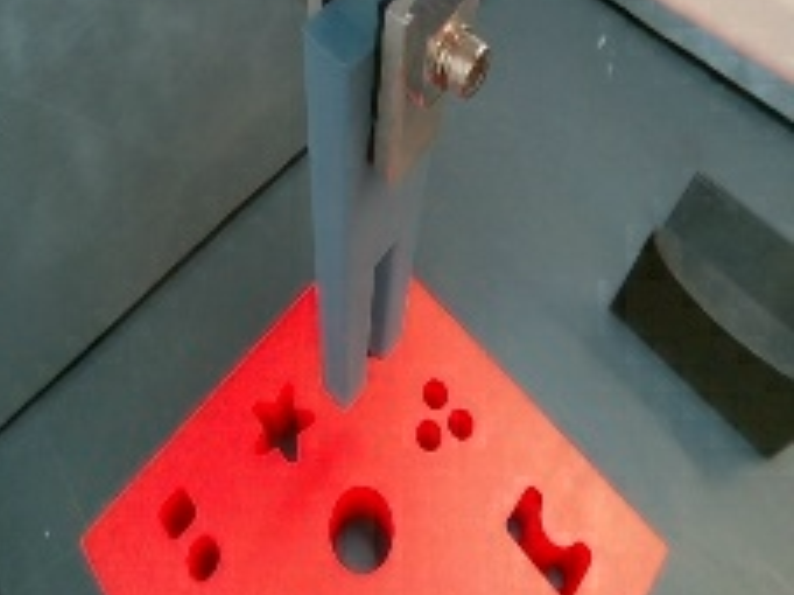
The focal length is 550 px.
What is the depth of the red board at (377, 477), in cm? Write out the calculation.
Actual size ≈ 27.0 cm
Opposite edges: (134, 477), (603, 477)
Size in the image = 603 - 134 = 469 px
Depth = focal length · actual size / size in the image = 550 · 27.0 / 469 = 31.7 cm
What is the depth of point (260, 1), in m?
0.426
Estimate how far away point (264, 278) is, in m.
0.434
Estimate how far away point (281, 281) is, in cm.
43.2
